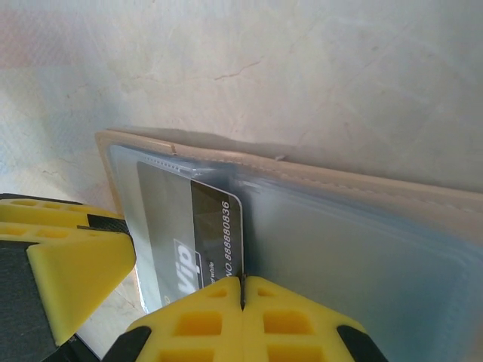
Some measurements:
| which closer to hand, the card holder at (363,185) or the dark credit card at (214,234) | The dark credit card |
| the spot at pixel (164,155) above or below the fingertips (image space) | Above |
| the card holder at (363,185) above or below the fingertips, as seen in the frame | Above |
